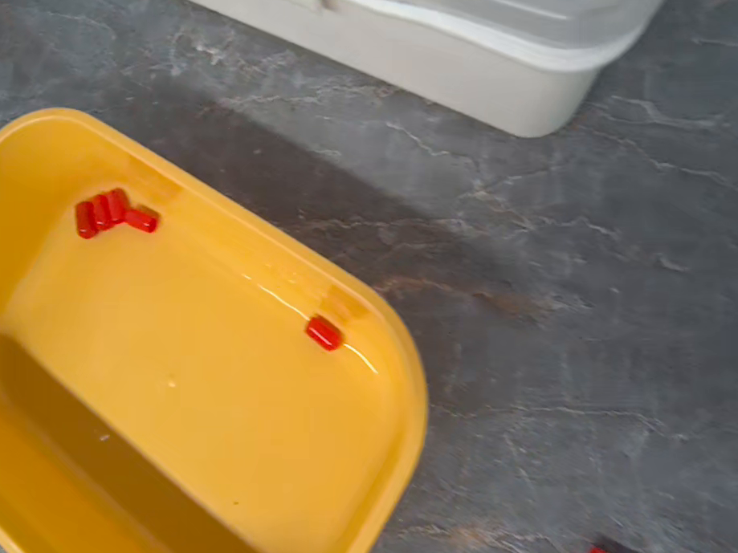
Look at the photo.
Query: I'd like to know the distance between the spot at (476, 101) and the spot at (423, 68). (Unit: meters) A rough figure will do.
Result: 0.03 m
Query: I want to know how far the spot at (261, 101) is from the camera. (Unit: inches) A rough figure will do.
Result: 12 in
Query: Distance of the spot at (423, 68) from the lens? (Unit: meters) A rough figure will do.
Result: 0.26 m
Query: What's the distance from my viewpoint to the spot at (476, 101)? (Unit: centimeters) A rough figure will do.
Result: 27 cm
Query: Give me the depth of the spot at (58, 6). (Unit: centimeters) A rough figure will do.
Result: 34 cm
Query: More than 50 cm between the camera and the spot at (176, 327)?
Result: no
